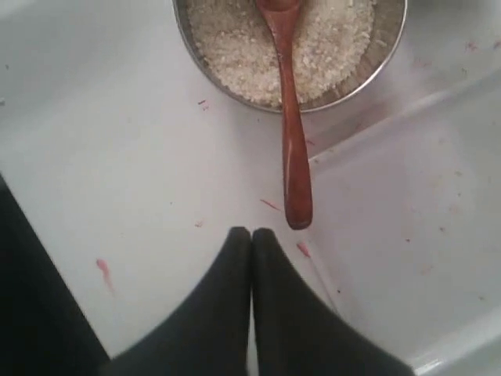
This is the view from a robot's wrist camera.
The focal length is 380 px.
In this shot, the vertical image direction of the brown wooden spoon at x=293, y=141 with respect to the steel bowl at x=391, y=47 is down.
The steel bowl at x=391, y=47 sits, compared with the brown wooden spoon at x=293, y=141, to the right in the photo.
